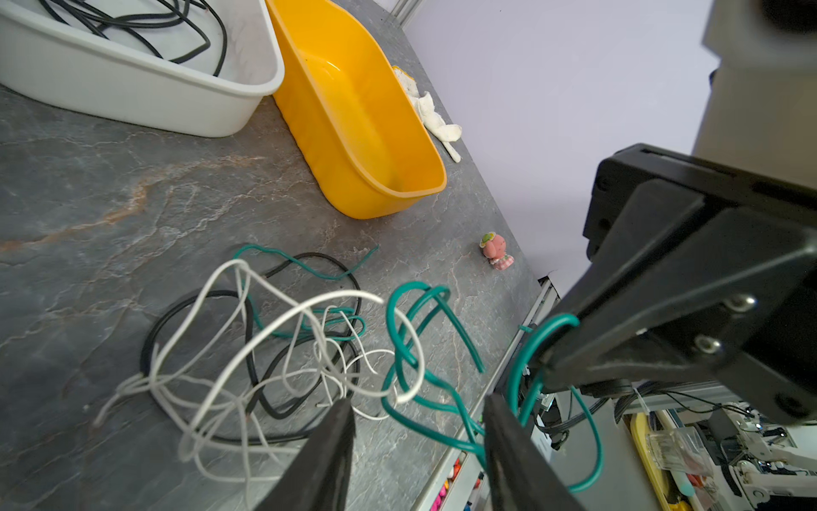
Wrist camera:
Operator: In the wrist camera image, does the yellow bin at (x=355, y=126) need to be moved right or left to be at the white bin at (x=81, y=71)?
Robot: left
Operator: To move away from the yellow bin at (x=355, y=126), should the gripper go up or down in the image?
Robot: down
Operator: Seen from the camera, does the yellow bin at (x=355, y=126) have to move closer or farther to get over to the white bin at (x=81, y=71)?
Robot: closer
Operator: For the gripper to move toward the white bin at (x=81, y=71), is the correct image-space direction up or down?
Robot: up
